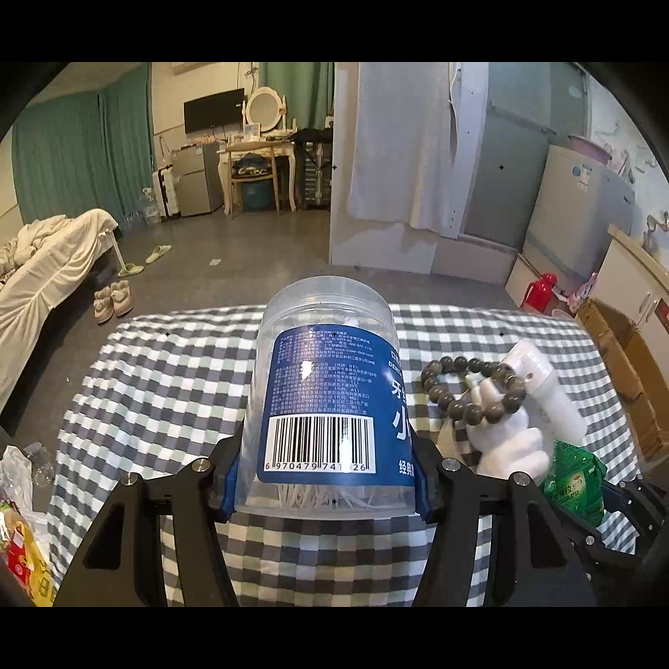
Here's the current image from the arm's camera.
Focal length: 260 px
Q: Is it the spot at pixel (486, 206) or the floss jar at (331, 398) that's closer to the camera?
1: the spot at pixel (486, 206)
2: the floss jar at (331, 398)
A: 2: the floss jar at (331, 398)
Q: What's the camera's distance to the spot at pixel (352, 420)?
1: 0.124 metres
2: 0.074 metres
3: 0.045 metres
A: 2: 0.074 metres
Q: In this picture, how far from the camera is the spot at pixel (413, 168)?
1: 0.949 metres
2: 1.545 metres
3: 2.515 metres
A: 1: 0.949 metres
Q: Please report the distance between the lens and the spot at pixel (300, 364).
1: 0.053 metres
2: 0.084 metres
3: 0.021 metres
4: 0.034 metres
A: 2: 0.084 metres
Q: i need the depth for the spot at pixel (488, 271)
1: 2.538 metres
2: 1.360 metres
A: 2: 1.360 metres
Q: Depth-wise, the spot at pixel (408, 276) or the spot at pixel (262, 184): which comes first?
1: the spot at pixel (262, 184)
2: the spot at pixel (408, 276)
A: 2: the spot at pixel (408, 276)
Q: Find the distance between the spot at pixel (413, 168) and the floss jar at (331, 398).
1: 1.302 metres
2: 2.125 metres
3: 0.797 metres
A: 1: 1.302 metres
